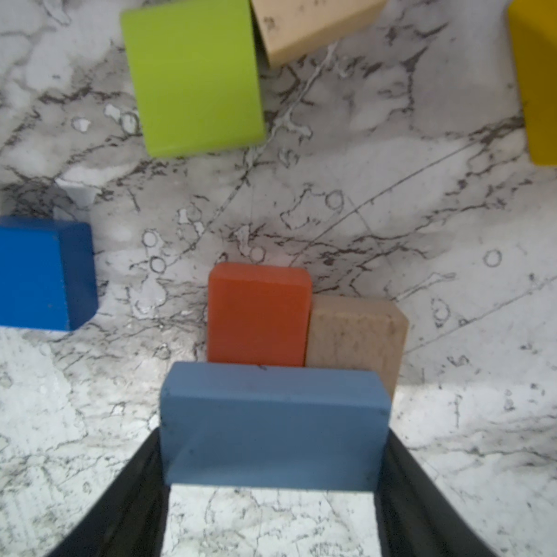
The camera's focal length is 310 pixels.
- Suppose someone exchanges the positions of the light blue brick at <257, 426> and the tan cube at <356, 327>; where would the tan cube at <356, 327> sit relative to the light blue brick at <257, 426> in the photo, right or left?
- Left
- If crop_x is updated from the orange brick at <260, 298>'s center x to the tan cube at <356, 327>'s center x, does the crop move toward the left or right?
- Right
- Cropping in from just one edge, from which edge, bottom or top, would the light blue brick at <257, 426> survive longer than the tan cube at <356, 327>?
- Top
